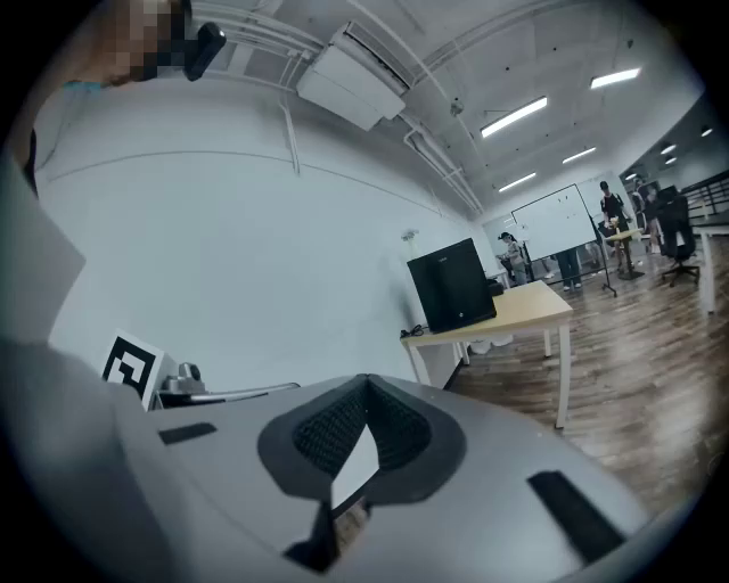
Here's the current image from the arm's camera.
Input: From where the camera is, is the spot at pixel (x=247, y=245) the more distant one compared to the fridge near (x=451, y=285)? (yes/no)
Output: No
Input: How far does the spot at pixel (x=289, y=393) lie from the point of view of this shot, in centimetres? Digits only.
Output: 7.5
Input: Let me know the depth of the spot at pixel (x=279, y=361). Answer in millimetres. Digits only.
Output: 678
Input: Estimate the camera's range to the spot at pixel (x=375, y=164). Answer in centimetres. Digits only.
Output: 177.7
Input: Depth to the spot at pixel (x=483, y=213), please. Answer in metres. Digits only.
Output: 4.406
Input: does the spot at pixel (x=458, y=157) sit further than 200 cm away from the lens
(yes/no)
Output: Yes
